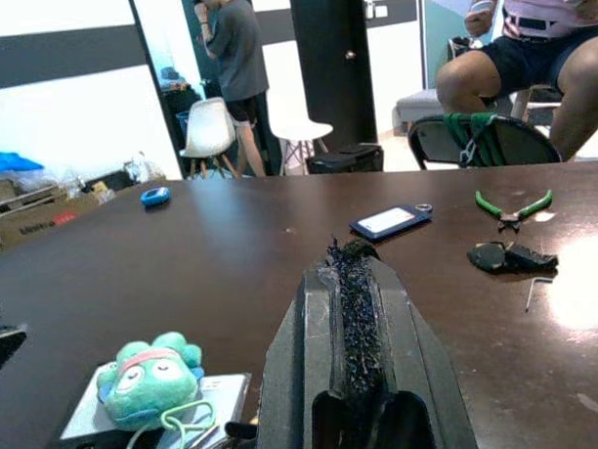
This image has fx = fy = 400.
1. How far are the plush charm near column 150, row 373 and the spot at column 593, row 419 from each other? Tell me briefly.
Just about 11.2 in.
2. How far are the spot at column 429, row 408 and the spot at column 509, row 191 from each other? Tell me briefly.
Just about 21.6 in.
3. How far are the spot at column 537, row 230 and the spot at column 334, row 363 from each other? Tell me briefly.
Just about 17.9 in.
4. How far are the spot at column 531, row 39 and the spot at column 514, row 131 from each other? Tell me briefly.
Just about 12.5 in.
5. Depth ordering question: the plush charm near column 150, row 373 in front of the spot at column 537, row 230 relative to the camera? (Y/N)
Y.
6. How much distance separates the camera from the spot at column 334, row 363? Tell me briefly.
Around 2.8 in.
